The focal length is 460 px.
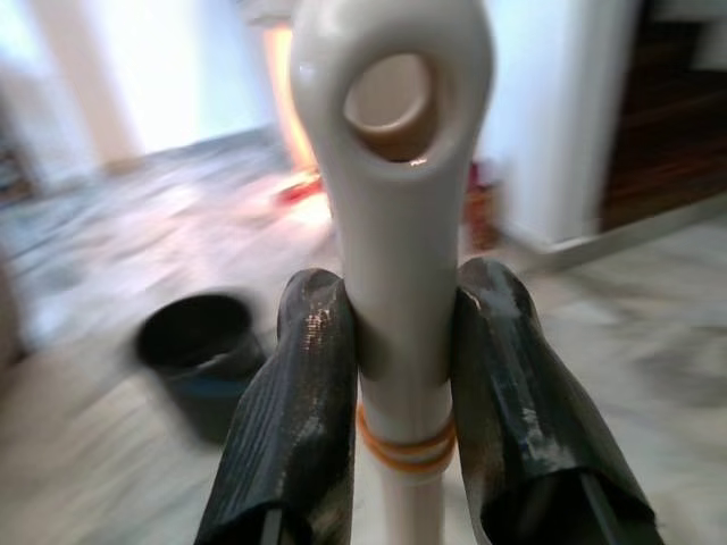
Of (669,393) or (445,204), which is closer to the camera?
(445,204)

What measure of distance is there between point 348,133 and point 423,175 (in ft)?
0.039

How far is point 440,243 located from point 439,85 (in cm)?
2.3

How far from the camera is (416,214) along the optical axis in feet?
0.222

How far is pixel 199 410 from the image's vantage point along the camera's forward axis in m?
0.862

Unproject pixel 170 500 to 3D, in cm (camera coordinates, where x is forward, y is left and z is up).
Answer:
(86.8, 37.1, -43.6)

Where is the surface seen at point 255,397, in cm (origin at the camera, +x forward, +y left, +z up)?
(6.3, 1.5, -1.8)

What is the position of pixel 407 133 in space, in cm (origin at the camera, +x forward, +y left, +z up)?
(6.8, -0.6, 2.0)

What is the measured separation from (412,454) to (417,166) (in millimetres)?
68

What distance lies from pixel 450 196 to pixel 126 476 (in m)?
1.072

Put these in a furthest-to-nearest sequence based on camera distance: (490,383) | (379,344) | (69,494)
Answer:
1. (69,494)
2. (379,344)
3. (490,383)

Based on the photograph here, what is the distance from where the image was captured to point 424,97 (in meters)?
0.065

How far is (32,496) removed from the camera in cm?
90.9

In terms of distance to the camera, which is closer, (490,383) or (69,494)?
(490,383)

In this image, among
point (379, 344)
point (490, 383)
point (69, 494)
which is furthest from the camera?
point (69, 494)

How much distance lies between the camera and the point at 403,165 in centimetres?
6.4

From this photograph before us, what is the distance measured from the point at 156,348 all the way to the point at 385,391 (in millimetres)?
987

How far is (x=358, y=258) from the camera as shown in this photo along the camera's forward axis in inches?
2.99

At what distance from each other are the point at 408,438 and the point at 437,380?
18 mm

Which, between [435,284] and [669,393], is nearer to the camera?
[435,284]

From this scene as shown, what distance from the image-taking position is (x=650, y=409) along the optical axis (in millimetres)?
900

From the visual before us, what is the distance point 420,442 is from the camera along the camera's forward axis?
101 mm

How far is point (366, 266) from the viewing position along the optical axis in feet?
0.249
